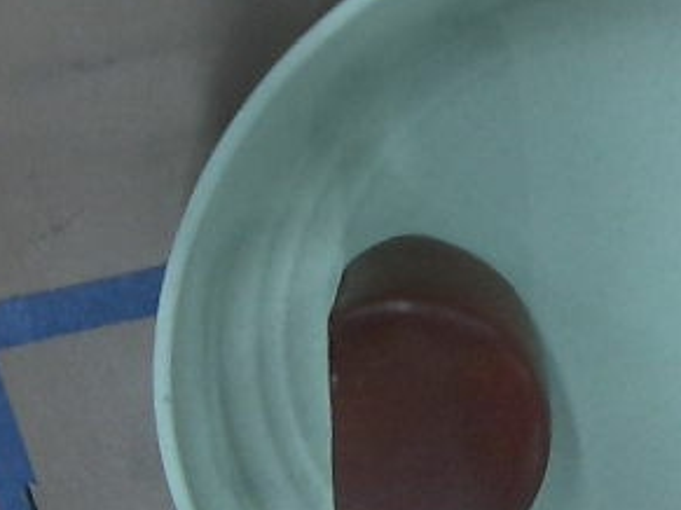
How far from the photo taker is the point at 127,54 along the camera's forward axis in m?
0.213

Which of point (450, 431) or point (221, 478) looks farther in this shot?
point (221, 478)

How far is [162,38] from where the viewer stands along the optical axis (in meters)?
0.212

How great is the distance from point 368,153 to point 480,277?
0.033 meters

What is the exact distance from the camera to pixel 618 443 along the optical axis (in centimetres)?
24.2

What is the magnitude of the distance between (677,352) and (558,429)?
0.104 feet

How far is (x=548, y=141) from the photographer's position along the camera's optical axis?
0.215m

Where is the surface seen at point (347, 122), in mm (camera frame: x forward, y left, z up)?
(210, -1, 26)

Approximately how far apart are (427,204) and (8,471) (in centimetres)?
10.7

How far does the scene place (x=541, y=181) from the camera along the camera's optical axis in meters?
0.218

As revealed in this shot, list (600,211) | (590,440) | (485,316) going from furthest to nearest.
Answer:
(590,440)
(600,211)
(485,316)

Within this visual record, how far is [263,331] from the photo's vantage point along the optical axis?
8.91 inches

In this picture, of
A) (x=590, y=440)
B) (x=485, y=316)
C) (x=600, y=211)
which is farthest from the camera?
(x=590, y=440)

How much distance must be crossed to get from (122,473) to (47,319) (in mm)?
39

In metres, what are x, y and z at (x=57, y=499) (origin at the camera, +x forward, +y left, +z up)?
(0.251, 0.060, -0.052)

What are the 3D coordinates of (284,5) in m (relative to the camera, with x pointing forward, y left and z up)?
(0.209, 0.011, 0.048)

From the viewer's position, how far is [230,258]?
0.698ft

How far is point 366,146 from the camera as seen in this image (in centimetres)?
21.4

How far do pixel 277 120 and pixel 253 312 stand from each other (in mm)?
45

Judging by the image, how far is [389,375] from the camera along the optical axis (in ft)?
0.642

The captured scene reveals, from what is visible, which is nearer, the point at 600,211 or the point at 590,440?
the point at 600,211

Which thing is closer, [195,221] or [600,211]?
[195,221]

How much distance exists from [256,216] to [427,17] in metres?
0.050
